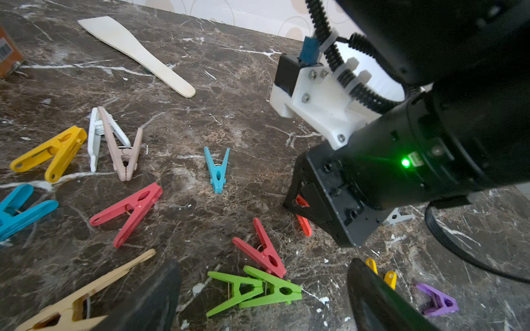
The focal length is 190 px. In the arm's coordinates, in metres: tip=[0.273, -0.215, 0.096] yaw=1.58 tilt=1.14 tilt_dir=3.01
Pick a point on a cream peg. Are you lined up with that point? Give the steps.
Cream peg: pixel (67, 304)
Spot straight below the gripper: (234, 287)
Gap right in the image ≈ -0.109 m
Gap up in the image ≈ -0.013 m
Image right, in the arm's axes = (cos(yaw), sin(yaw)) = (cos(1.58), sin(1.58)) = (-0.009, 1.000)
Image up, in the arm's axes = (-sin(yaw), cos(yaw)) = (-1.000, -0.009)
Move = gap right × image right + gap up × image up = -0.109 × (-0.009, 1.000) + (-0.013) × (-1.000, -0.009) = (0.014, -0.109) m
New position = tip + move = (0.273, -0.215) + (0.014, -0.109) = (0.287, -0.324) m
Length of the move = √(0.014² + (-0.109)²) = 0.110 m
Lined up (within 0.02 m)? 0.110 ≥ 0.02, so no
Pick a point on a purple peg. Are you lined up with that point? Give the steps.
Purple peg: pixel (437, 299)
Spot straight below the gripper: (234, 287)
Gap right in the image ≈ 0.230 m
Gap up in the image ≈ -0.005 m
Image right, in the arm's axes = (cos(yaw), sin(yaw)) = (cos(1.58), sin(1.58)) = (-0.009, 1.000)
Image up, in the arm's axes = (-sin(yaw), cos(yaw)) = (-1.000, -0.009)
Move = gap right × image right + gap up × image up = 0.230 × (-0.009, 1.000) + (-0.005) × (-1.000, -0.009) = (0.003, 0.230) m
New position = tip + move = (0.273, -0.215) + (0.003, 0.230) = (0.276, 0.015) m
Length of the move = √(0.003² + 0.230²) = 0.230 m
Lined up (within 0.02 m)? 0.230 ≥ 0.02, so no
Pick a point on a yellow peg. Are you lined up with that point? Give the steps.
Yellow peg: pixel (52, 152)
Spot straight below the gripper: (234, 287)
Gap right in the image ≈ -0.181 m
Gap up in the image ≈ 0.096 m
Image right, in the arm's axes = (cos(yaw), sin(yaw)) = (cos(1.58), sin(1.58)) = (-0.009, 1.000)
Image up, in the arm's axes = (-sin(yaw), cos(yaw)) = (-1.000, -0.009)
Move = gap right × image right + gap up × image up = -0.181 × (-0.009, 1.000) + 0.096 × (-1.000, -0.009) = (-0.094, -0.182) m
New position = tip + move = (0.273, -0.215) + (-0.094, -0.182) = (0.179, -0.397) m
Length of the move = √((-0.094)² + (-0.182)²) = 0.205 m
Lined up (within 0.02 m)? 0.205 ≥ 0.02, so no
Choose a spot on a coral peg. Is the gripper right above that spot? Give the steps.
Coral peg: pixel (142, 205)
Spot straight below the gripper: (234, 287)
Gap right in the image ≈ -0.088 m
Gap up in the image ≈ 0.056 m
Image right, in the arm's axes = (cos(yaw), sin(yaw)) = (cos(1.58), sin(1.58)) = (-0.009, 1.000)
Image up, in the arm's axes = (-sin(yaw), cos(yaw)) = (-1.000, -0.009)
Move = gap right × image right + gap up × image up = -0.088 × (-0.009, 1.000) + 0.056 × (-1.000, -0.009) = (-0.055, -0.089) m
New position = tip + move = (0.273, -0.215) + (-0.055, -0.089) = (0.218, -0.304) m
Length of the move = √((-0.055)² + (-0.089)²) = 0.105 m
Lined up (within 0.02 m)? 0.105 ≥ 0.02, so no
